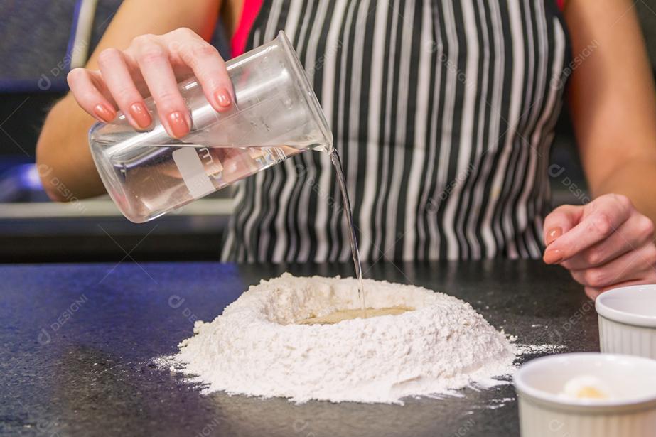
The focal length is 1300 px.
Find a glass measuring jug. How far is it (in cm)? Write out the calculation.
Location: (212, 136)
Edges: (106, 187), (312, 90)
Apparent size = √((312 − 106)² + (187 − 90)²) = 228 px
Real size ≈ 15.0 cm
Depth = focal length × real size ÷ apparent size = 1300 × 15.0 ÷ 228 = 85.5 cm
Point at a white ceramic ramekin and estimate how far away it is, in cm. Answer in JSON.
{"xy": [598, 423], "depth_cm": 65.9}
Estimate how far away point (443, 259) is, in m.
1.200
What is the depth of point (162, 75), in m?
0.842
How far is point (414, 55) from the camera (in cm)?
116.5
